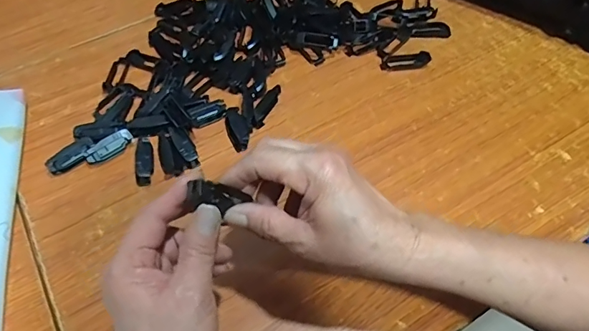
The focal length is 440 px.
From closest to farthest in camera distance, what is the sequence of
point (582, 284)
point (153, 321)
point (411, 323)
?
point (153, 321) < point (582, 284) < point (411, 323)

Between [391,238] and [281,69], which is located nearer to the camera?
[391,238]

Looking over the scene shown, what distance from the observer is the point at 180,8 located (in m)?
0.563

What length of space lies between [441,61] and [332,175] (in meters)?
0.328

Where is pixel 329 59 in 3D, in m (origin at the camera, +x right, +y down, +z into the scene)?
(0.043, -0.127, 0.529)

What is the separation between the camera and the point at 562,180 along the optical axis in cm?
43.6

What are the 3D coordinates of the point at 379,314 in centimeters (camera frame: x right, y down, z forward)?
(7.1, 12.4, 36.7)

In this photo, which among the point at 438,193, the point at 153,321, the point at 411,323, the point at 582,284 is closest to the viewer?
the point at 153,321

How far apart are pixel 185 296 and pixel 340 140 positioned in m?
0.258

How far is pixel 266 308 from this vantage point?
373 mm

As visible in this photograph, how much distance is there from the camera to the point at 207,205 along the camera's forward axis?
0.283 m

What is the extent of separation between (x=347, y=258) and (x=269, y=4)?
14.73 inches

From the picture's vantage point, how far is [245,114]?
0.472m

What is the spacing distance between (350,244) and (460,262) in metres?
0.072

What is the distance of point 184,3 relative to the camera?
0.563m

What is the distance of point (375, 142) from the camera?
1.534 feet

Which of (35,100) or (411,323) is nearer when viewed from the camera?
(411,323)

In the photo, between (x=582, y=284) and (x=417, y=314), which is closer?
(x=582, y=284)

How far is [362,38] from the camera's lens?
0.535 meters

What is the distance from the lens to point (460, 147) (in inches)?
18.17

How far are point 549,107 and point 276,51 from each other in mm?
313

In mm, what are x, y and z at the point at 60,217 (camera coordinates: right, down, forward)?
(-221, 49, 415)

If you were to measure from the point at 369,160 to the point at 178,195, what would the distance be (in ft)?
0.736
